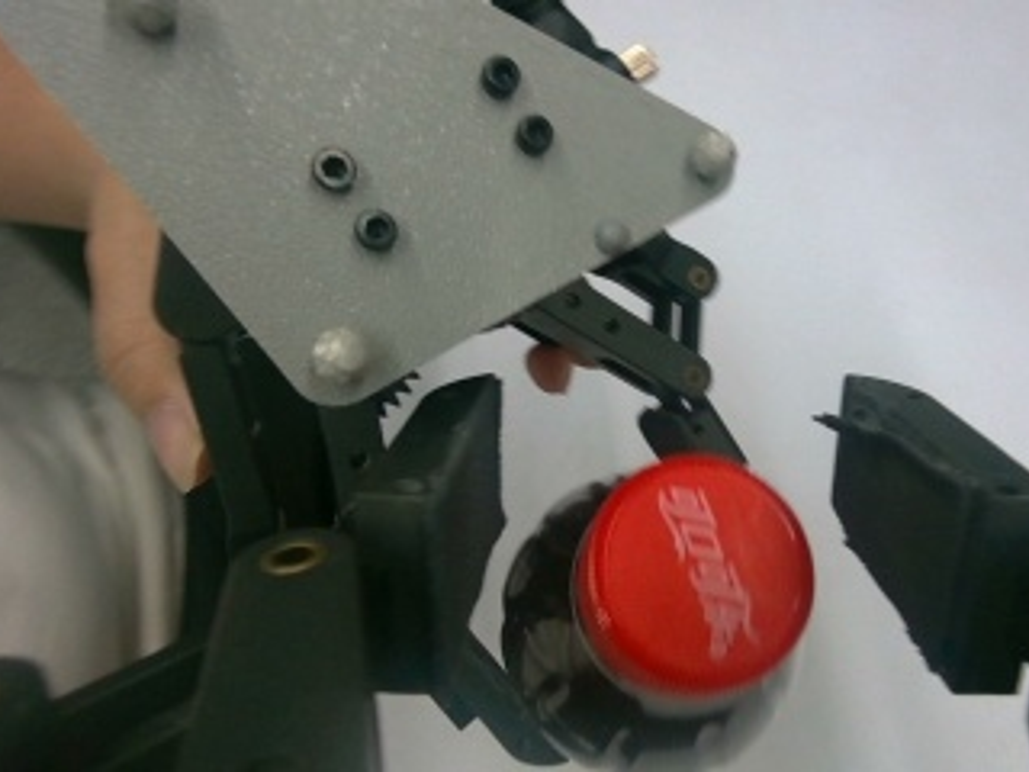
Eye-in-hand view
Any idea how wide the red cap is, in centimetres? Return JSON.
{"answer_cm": 2.9}
